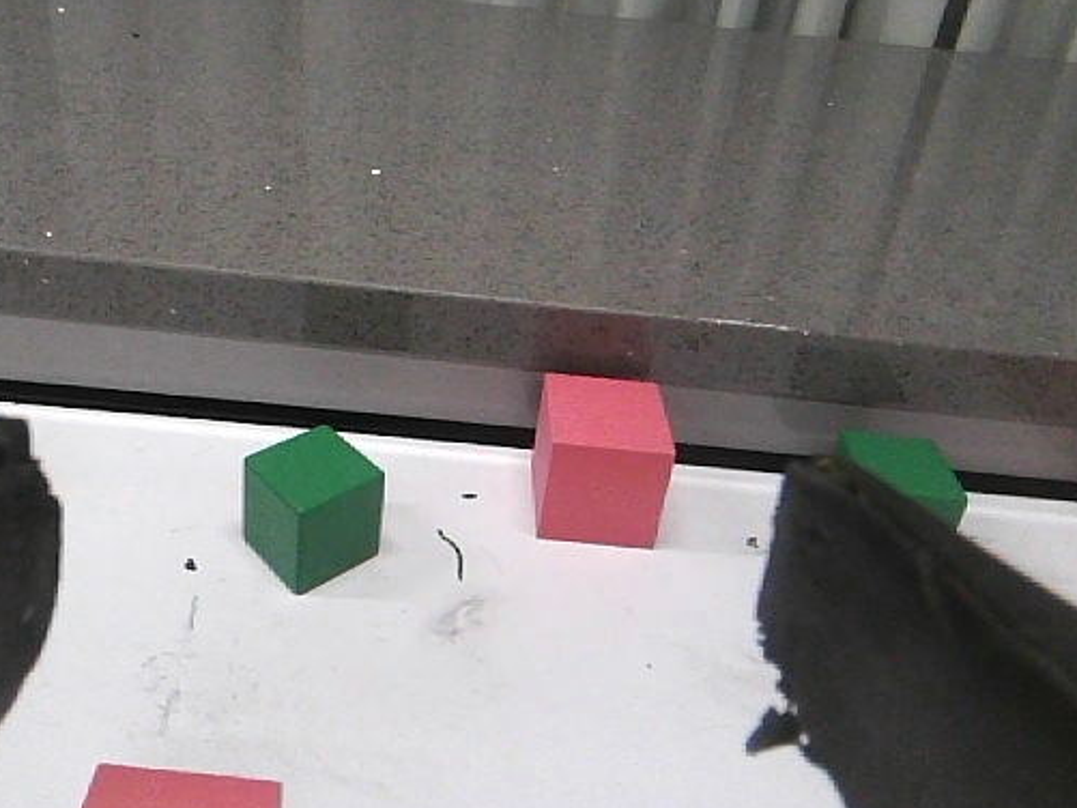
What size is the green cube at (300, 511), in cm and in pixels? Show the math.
Real size ≈ 7.4 cm
Endpoints: (246, 540), (379, 470)
Apparent size = sqrt((379 - 246)^2 + (540 - 470)^2) = 150 px
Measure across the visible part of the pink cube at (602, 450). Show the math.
Real size ≈ 8.3 cm
Endpoints: (594, 542), (610, 378)
Apparent size = sqrt((610 - 594)^2 + (542 - 378)^2) = 165 px
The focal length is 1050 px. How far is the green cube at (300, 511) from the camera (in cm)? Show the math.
Depth = focal length * real size / apparent size = 1050 * 7.4 / 150 = 51.8 cm
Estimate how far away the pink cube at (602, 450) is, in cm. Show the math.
Depth = focal length * real size / apparent size = 1050 * 8.3 / 165 = 52.8 cm
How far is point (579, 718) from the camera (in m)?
0.437
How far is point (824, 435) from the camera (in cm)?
57.4
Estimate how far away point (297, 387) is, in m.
0.584
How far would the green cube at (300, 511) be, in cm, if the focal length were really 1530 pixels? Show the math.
Depth = focal length * real size / apparent size = 1530 * 7.4 / 150 = 75.5 cm
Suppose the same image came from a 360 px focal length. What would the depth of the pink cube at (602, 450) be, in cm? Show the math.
Depth = focal length * real size / apparent size = 360 * 8.3 / 165 = 18.1 cm
